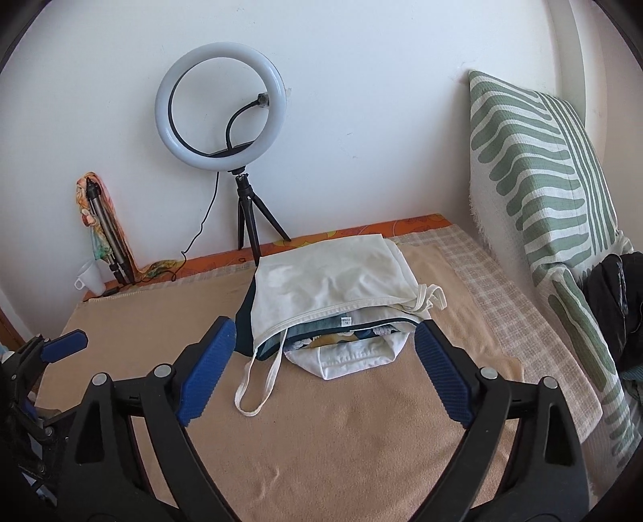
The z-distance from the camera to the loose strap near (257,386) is 300 millimeters.
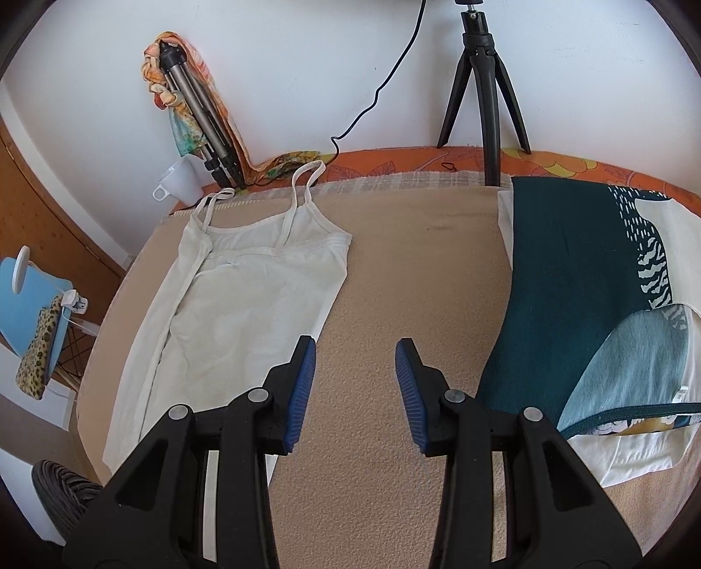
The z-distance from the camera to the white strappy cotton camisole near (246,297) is 264 millimeters.
